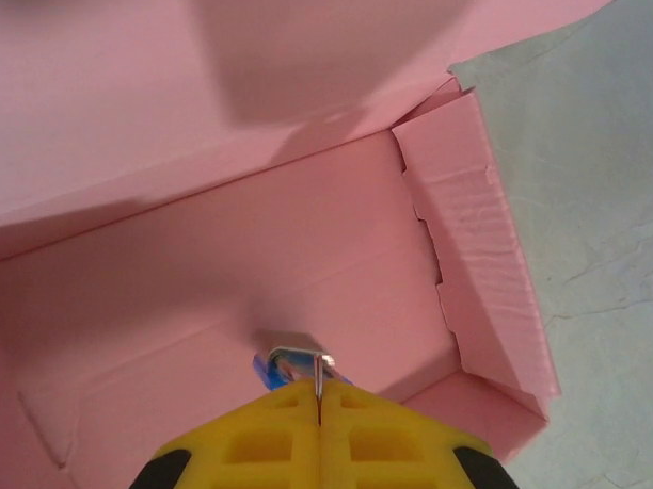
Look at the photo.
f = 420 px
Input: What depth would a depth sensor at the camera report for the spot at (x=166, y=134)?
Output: Roughly 9 cm from the viewpoint.
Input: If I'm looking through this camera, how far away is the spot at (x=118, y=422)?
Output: About 13 cm from the camera.
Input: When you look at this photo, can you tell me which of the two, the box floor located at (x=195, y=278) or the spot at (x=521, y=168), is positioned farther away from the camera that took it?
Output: The spot at (x=521, y=168) is further.
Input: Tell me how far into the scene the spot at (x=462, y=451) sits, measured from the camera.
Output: Close to 6 cm.
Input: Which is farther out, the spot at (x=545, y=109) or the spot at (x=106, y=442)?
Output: The spot at (x=545, y=109) sits farther back.
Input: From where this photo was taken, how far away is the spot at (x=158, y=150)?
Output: 9 cm from the camera.
